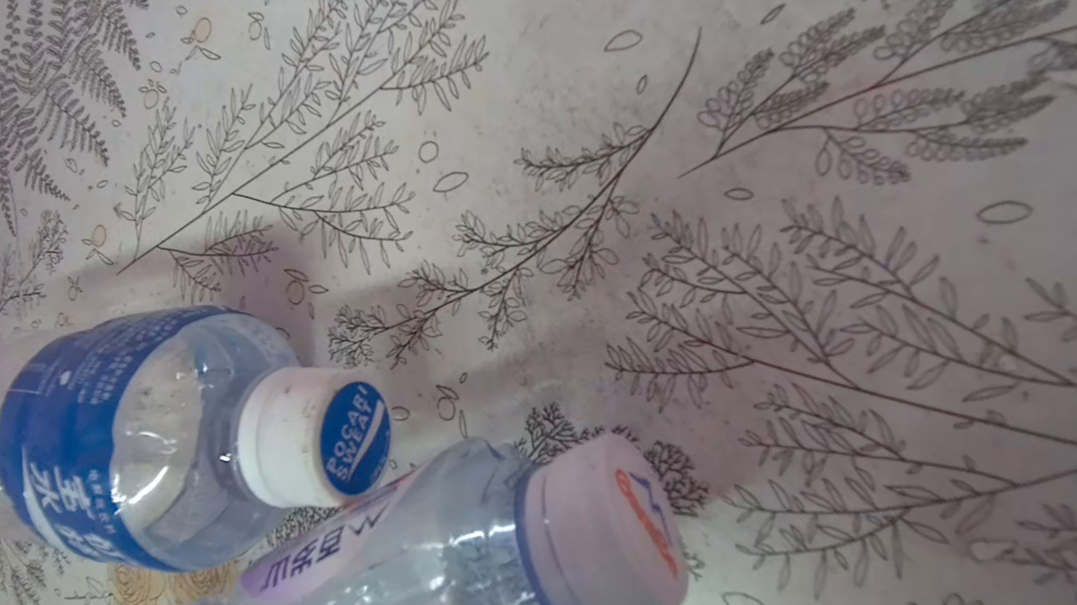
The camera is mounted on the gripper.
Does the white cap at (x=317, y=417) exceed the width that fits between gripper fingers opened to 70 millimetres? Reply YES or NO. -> NO
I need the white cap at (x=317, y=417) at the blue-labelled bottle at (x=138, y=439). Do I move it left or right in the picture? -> left
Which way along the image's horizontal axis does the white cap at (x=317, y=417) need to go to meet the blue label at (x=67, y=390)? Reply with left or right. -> left
